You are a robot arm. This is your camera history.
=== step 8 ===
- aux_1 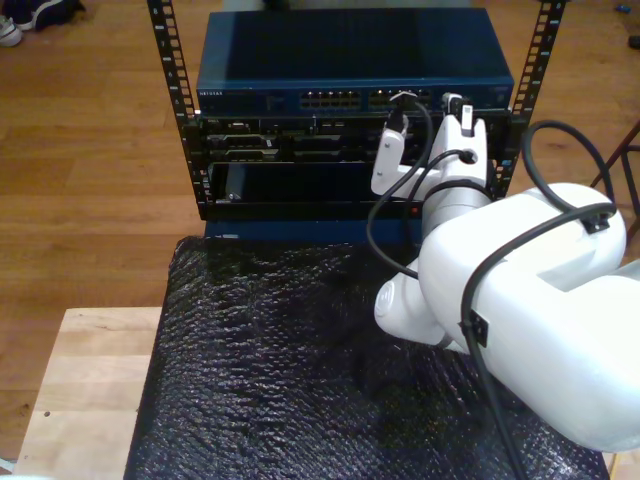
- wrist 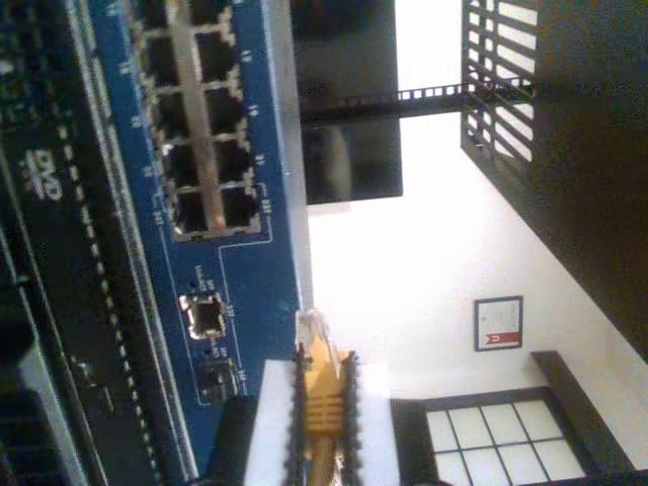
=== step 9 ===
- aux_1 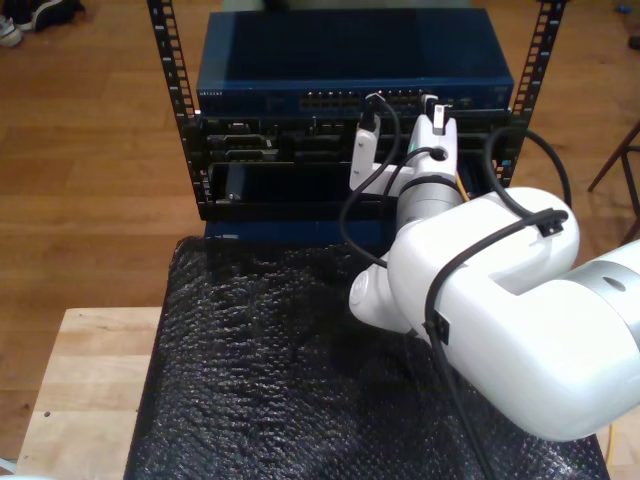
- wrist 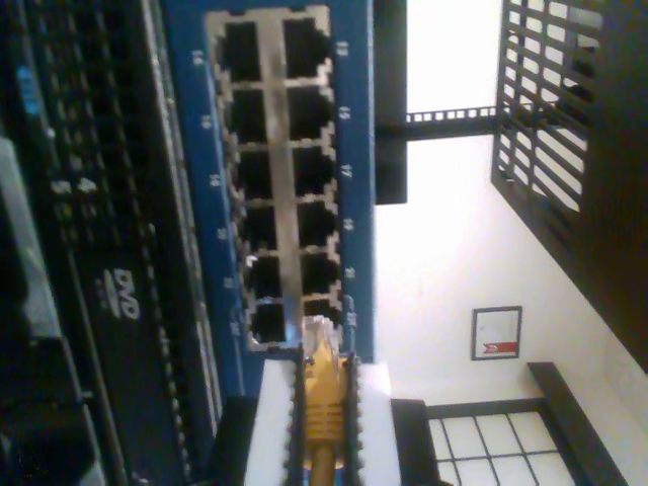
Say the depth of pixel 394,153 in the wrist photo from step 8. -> It's roughly 283 cm from the lens.
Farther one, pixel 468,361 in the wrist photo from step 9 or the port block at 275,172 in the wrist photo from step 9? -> I think pixel 468,361 in the wrist photo from step 9.
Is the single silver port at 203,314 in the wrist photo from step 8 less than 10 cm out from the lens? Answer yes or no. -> No.
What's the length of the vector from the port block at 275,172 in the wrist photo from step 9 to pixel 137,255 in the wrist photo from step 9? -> It comes to 4 cm.
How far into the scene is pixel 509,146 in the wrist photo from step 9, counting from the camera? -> About 54 cm from the camera.
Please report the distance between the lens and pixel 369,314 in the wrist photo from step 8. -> Pixel 369,314 in the wrist photo from step 8 sits about 337 cm away.
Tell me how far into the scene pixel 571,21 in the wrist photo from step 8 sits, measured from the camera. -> The depth is 33 cm.
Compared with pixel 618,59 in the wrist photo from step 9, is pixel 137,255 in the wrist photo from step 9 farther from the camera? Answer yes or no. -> No.
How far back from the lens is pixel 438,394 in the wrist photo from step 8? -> 369 cm, roughly.
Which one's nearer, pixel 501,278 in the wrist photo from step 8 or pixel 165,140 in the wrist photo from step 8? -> Pixel 165,140 in the wrist photo from step 8 is nearer the lens.
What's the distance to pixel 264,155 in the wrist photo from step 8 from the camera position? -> Depth: 17 cm.
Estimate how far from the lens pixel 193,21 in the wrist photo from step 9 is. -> The camera is 13 cm from pixel 193,21 in the wrist photo from step 9.
